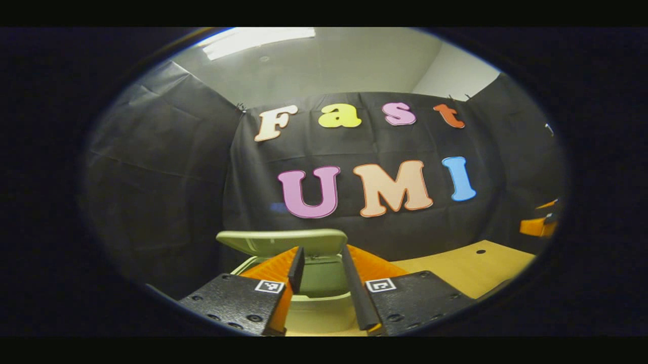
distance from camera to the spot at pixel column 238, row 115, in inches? Depth: 40.3 in.
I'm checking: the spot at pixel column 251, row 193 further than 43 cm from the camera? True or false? True
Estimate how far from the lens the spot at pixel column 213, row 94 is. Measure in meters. 0.711 m.
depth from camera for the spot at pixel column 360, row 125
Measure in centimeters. Close to 83.5 cm.
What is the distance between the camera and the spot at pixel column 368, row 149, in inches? I'd say 30.3 in.
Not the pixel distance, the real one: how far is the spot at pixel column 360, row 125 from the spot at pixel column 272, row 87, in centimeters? It comes to 134.1 cm.
